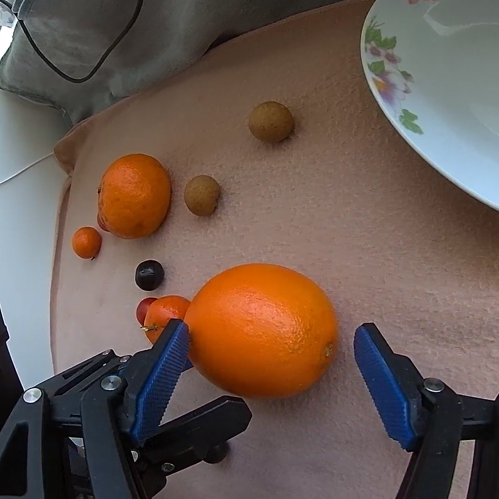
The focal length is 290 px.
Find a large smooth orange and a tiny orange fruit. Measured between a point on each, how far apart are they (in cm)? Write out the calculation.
Large smooth orange: at (261, 330), depth ≈ 10.5 cm
Tiny orange fruit: at (86, 242), depth ≈ 27.6 cm
Offset in the image plane ≈ 20.1 cm
Depth offset = 27.6 - 10.5 = 17.1 cm
Total distance = √(offset in the image plane² + depth offset²) = √(20.1² + 17.1²) = 26.4 cm
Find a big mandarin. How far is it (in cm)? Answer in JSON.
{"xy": [135, 196], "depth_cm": 19.5}
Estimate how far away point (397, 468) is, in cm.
10.5
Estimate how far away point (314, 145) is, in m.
0.160
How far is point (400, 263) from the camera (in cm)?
12.8
